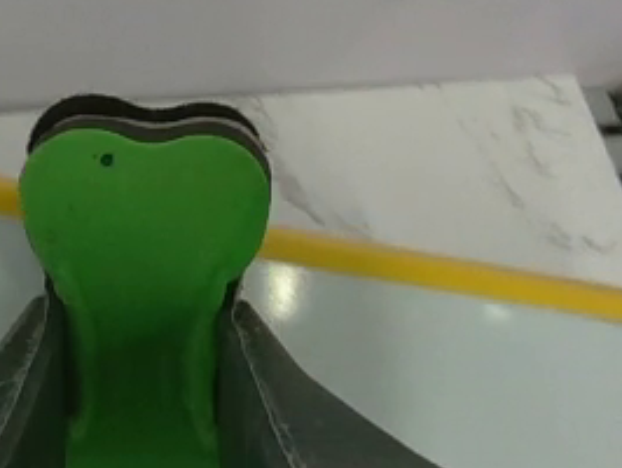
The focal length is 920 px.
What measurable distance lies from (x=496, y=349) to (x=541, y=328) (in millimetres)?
10

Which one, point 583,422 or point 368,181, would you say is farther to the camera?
point 368,181

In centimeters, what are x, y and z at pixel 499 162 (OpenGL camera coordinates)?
(9.0, 3.5, -46.7)

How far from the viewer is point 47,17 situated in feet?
1.035

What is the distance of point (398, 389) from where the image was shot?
0.184 m

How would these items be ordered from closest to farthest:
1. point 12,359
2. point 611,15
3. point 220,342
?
1. point 12,359
2. point 220,342
3. point 611,15

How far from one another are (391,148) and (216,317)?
31.1 centimetres

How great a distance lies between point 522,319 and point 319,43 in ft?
0.755

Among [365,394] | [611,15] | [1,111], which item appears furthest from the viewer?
[611,15]

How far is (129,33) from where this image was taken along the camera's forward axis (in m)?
0.342

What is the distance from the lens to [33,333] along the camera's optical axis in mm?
121

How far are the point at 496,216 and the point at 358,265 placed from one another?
290mm

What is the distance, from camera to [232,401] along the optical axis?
0.379 feet

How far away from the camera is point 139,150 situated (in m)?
0.130

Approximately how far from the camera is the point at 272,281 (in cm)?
16.9

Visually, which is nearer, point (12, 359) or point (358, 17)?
point (12, 359)

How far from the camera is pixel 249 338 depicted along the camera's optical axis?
125 mm

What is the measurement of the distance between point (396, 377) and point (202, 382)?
0.173 ft

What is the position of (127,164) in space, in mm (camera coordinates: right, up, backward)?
(-27, 10, -131)

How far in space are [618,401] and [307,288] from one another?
0.240 ft

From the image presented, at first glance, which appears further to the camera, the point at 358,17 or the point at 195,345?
the point at 358,17

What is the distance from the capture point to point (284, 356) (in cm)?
11.9

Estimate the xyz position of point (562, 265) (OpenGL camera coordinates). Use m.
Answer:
(0.117, -0.014, -0.462)
